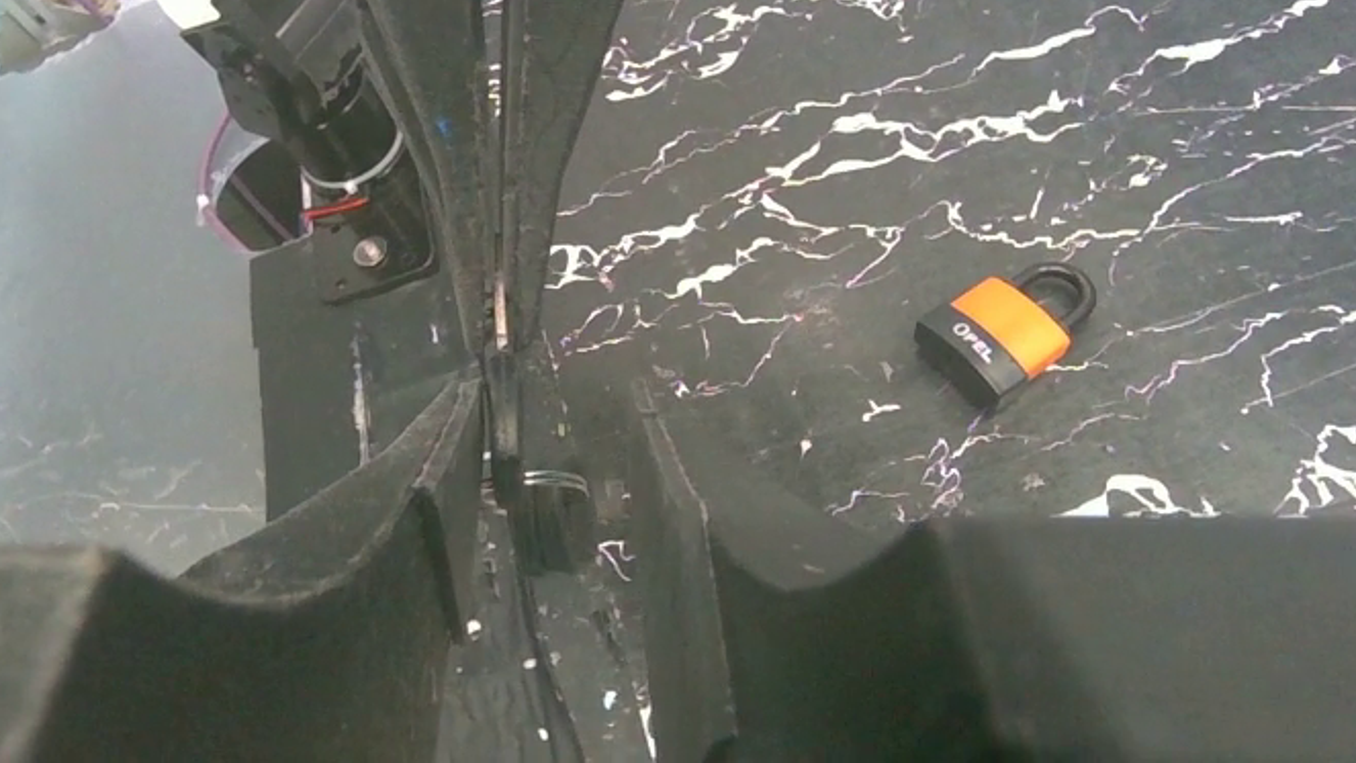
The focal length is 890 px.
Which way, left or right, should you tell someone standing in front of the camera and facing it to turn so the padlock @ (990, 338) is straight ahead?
left
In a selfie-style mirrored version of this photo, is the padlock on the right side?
no
